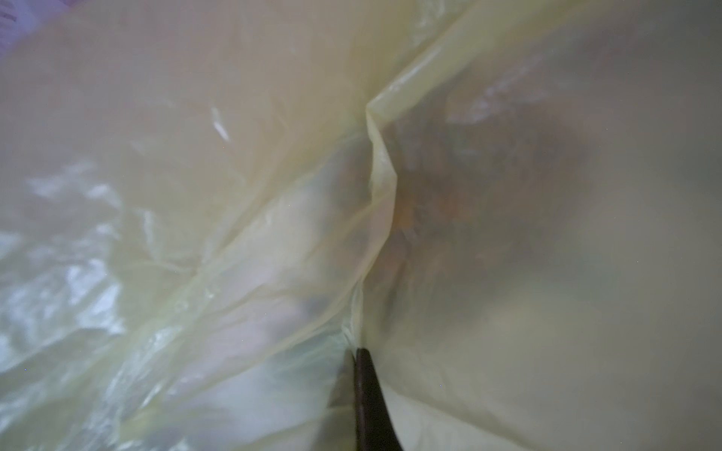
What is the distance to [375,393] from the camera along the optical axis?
0.236ft

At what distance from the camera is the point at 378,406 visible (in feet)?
0.223

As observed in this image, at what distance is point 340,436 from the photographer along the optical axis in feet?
0.196

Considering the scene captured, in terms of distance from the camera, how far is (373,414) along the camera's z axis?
6.5 centimetres

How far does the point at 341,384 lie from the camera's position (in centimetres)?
15.0
